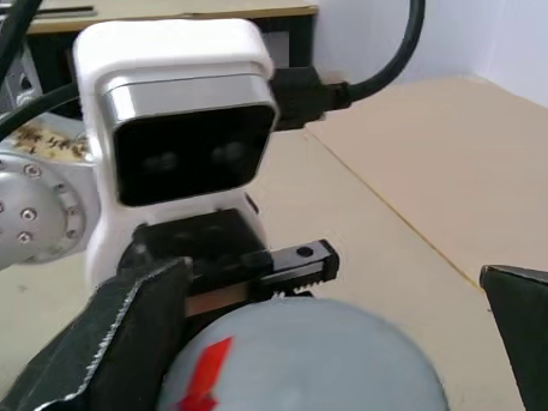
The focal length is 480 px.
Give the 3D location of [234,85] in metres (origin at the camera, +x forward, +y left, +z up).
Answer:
(0.119, 0.010, 0.029)

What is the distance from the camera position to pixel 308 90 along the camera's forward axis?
14.9 centimetres

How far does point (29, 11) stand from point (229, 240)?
0.267 feet

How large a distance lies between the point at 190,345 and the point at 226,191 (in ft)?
0.22

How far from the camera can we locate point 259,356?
8.1cm

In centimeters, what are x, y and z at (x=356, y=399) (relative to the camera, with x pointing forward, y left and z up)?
(7.6, -1.4, -3.2)

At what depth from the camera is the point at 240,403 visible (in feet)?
0.24

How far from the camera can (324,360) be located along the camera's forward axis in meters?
0.08

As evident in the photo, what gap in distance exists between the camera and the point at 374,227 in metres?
0.45

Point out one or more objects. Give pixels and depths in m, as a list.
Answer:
- lid (308, 404): 0.074 m

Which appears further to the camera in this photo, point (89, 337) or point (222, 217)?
point (222, 217)

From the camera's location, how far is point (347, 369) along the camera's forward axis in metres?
0.08

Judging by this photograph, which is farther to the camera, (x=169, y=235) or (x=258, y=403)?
(x=169, y=235)

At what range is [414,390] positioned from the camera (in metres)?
0.08

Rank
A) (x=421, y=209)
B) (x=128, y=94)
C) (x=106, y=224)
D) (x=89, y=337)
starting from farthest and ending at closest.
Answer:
1. (x=421, y=209)
2. (x=106, y=224)
3. (x=128, y=94)
4. (x=89, y=337)

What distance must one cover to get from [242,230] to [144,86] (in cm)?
5.8

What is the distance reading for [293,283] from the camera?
0.16 meters

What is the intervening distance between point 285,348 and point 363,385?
0.59 inches
